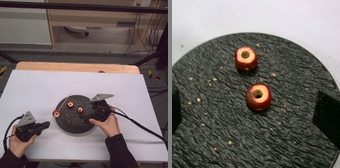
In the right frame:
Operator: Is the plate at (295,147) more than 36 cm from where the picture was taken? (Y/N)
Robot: N.
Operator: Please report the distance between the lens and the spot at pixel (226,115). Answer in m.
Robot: 0.171 m.
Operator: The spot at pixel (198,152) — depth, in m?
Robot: 0.145 m.
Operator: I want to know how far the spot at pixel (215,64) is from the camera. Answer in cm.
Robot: 20.7 cm.
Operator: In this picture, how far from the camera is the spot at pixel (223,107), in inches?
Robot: 6.9 in.
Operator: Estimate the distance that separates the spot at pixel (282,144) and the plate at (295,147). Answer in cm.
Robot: 1.2 cm.
